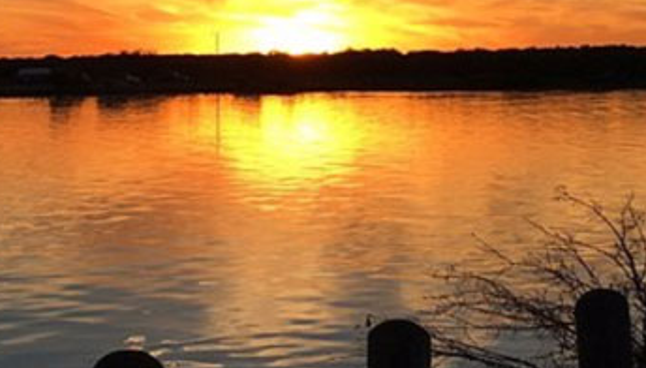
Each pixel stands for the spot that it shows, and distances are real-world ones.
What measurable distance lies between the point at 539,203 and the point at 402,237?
8.23 meters

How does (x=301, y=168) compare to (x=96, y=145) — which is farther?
(x=96, y=145)

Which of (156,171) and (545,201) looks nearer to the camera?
(545,201)

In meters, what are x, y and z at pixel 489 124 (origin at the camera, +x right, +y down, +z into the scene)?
(10.12, -3.65, 75.76)

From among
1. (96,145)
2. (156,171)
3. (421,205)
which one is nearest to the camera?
(421,205)

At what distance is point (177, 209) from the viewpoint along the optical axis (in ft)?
114

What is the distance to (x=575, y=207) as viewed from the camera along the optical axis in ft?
113

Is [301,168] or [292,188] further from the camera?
[301,168]

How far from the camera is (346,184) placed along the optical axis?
41.3m

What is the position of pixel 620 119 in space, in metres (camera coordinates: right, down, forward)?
(18.90, -4.19, 79.69)

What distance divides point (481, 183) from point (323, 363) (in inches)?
1017

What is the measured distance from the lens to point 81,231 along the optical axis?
29665 millimetres

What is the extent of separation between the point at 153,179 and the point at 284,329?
84.5ft

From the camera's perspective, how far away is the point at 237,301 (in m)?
21.0

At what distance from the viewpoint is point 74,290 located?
868 inches

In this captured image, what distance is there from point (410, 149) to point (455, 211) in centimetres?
2330

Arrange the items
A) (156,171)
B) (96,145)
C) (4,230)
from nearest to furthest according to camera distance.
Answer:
(4,230) → (156,171) → (96,145)

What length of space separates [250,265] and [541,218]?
416 inches

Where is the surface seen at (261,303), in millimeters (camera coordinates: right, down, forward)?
(-1036, 2006, 20741)

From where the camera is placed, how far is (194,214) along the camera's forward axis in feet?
109

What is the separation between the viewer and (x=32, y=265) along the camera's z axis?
2464 cm

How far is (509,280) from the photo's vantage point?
74.0 ft

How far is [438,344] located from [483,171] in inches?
1178
